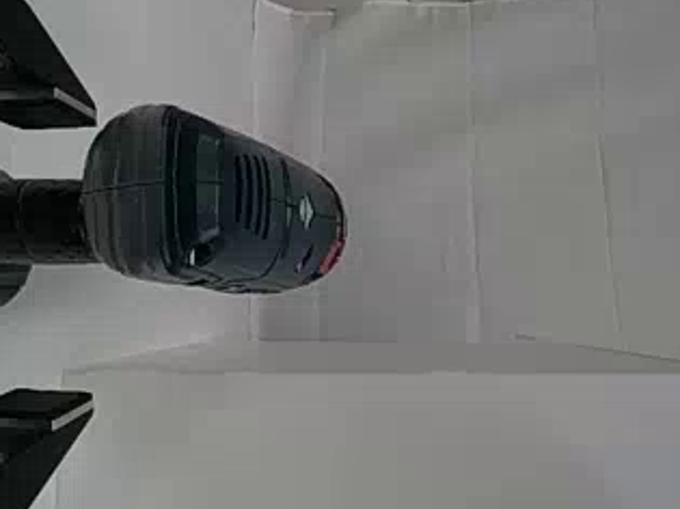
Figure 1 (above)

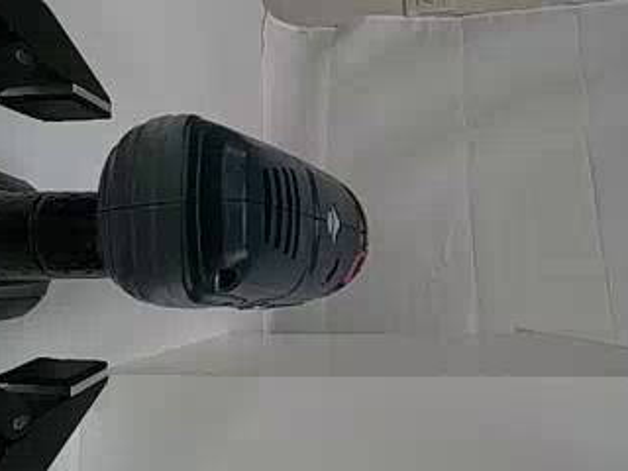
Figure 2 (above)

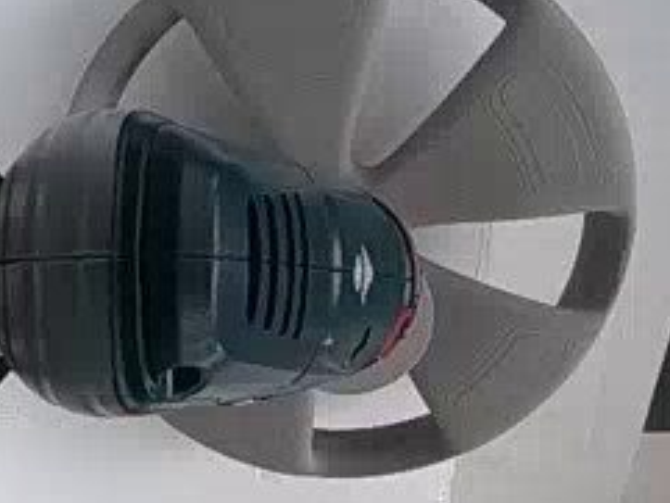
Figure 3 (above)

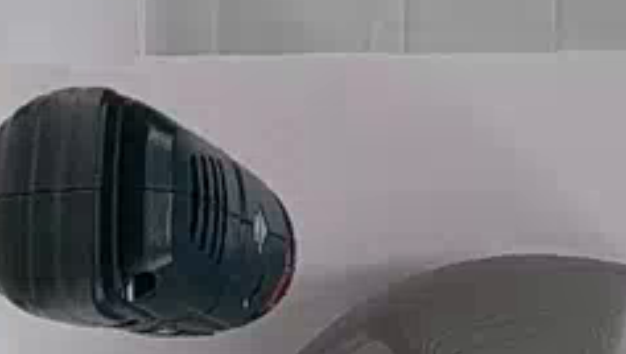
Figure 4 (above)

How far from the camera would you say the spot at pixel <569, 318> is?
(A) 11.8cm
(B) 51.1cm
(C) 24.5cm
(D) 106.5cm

(C)

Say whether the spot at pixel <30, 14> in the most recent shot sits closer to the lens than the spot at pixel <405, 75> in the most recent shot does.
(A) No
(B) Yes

(A)

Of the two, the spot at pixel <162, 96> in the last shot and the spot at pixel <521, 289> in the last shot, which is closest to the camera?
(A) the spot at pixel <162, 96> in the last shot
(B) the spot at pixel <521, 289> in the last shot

(B)

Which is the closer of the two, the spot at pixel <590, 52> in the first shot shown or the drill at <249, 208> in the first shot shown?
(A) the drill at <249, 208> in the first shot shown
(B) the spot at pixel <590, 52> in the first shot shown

(A)

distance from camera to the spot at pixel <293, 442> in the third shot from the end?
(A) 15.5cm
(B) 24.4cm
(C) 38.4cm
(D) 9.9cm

(B)

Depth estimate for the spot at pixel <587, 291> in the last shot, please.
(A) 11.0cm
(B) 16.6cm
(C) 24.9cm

(C)

